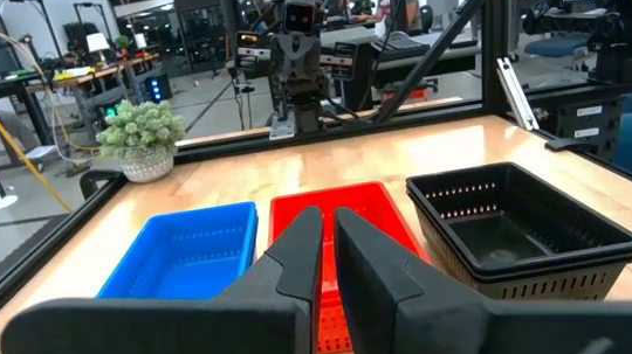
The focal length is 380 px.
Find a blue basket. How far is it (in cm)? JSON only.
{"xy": [189, 256], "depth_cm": 40.5}
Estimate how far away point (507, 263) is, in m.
0.25
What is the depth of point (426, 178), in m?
0.38
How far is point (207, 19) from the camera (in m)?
4.40
